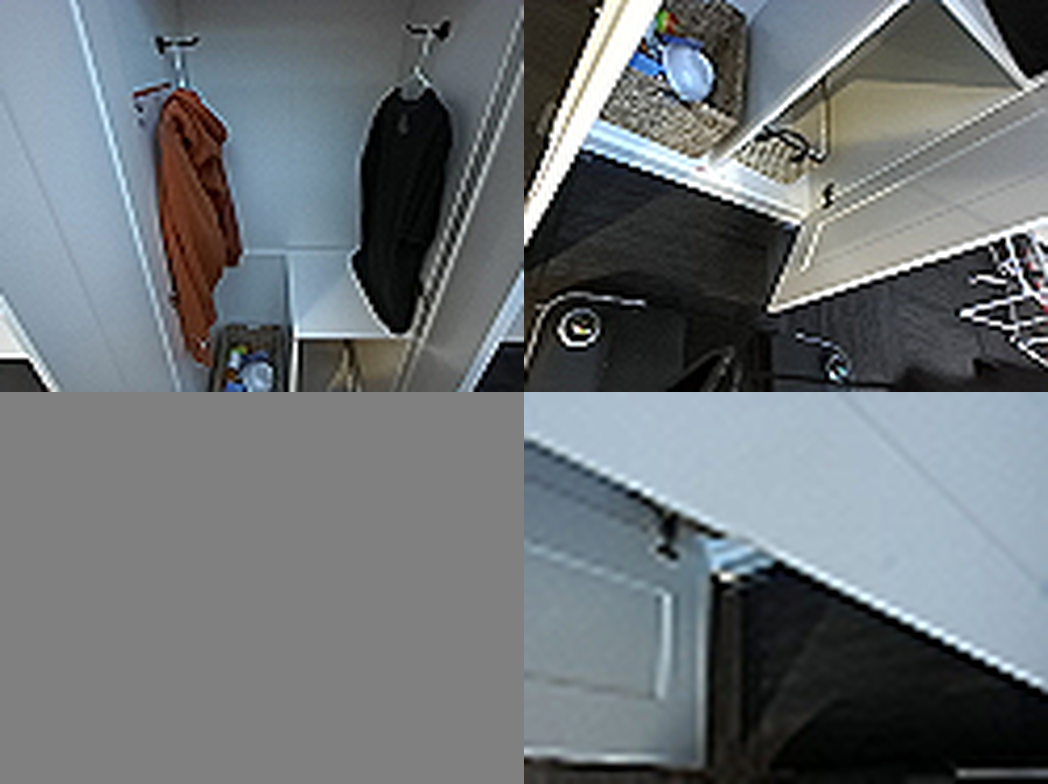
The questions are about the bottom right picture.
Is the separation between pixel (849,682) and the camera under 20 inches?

No.

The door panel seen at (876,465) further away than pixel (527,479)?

No.

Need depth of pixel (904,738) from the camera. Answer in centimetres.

Around 96.0 centimetres.

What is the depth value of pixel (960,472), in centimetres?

49.5 centimetres.

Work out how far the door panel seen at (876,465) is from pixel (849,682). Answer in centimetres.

69.1 centimetres

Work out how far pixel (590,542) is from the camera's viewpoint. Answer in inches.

Maybe 40.3 inches.

